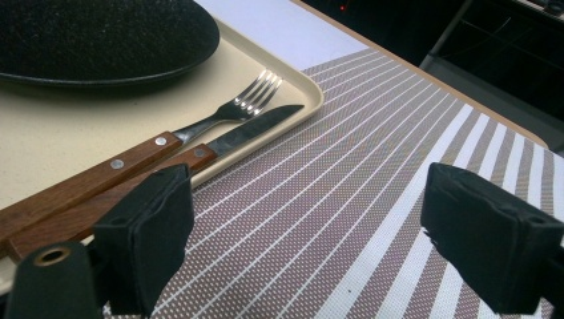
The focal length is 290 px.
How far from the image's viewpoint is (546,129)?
1.35m

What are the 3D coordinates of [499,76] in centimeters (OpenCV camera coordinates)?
(107.2, -40.8, 141.0)

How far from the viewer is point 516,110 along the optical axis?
4.578 feet

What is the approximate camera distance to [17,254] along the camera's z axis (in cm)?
10.6

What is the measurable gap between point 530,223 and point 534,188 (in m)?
0.29

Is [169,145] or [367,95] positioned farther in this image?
[367,95]

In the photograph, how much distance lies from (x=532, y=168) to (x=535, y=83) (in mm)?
1428

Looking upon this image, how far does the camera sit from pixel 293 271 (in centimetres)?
14.8

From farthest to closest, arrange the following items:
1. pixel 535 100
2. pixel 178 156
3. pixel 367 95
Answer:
pixel 535 100 > pixel 367 95 > pixel 178 156

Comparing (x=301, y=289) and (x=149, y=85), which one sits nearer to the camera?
(x=301, y=289)

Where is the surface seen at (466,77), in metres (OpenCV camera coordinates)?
(0.938, -0.415, 1.457)

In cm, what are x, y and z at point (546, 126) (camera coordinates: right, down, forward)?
(124.5, -15.3, 135.1)

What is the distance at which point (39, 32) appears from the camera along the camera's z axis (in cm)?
20.6

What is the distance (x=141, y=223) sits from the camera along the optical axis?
6.3cm

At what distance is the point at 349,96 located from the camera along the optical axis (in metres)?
0.30

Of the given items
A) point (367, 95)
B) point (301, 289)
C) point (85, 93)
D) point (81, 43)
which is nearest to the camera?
point (301, 289)

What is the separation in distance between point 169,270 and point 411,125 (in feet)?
0.92

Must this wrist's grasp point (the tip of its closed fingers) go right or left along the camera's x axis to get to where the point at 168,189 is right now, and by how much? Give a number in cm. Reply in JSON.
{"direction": "left", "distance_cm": 3.9}

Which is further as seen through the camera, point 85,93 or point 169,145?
point 85,93

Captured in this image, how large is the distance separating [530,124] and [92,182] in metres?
1.81

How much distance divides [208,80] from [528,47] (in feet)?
5.41

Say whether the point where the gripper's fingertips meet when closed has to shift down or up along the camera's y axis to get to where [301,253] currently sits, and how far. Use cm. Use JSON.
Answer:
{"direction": "down", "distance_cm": 4.4}

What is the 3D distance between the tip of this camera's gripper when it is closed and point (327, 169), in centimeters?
10.1

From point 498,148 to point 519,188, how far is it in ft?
0.20

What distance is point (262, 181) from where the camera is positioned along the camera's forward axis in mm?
184

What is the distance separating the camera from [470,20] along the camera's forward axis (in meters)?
1.36

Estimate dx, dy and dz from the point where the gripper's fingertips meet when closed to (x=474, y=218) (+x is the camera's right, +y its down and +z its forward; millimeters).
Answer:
(40, 8, -40)
